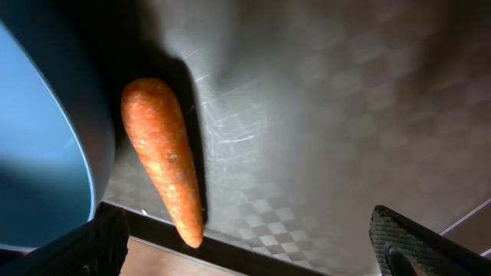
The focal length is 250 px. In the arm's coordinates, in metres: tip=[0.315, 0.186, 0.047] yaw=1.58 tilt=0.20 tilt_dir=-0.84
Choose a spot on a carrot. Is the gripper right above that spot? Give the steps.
Carrot: at (150, 110)
Going straight down, the gripper lands at: (258, 145)
Offset right in the picture ≈ -0.049 m
Offset up in the picture ≈ 0.029 m
Picture right, in the arm's axes = (cos(yaw), sin(yaw)) = (cos(1.58), sin(1.58)) = (-0.009, 1.000)
Picture up, in the arm's axes = (-sin(yaw), cos(yaw)) = (-1.000, -0.009)
Move = offset right × picture right + offset up × picture up = -0.049 × (-0.009, 1.000) + 0.029 × (-1.000, -0.009) = (-0.029, -0.049) m
Goal = tip + move = (0.315, 0.186) + (-0.029, -0.049) = (0.286, 0.137) m
Length of the move = √((-0.029)² + (-0.049)²) = 0.057 m
Lined up (within 0.02 m)? 0.057 ≥ 0.02, so no
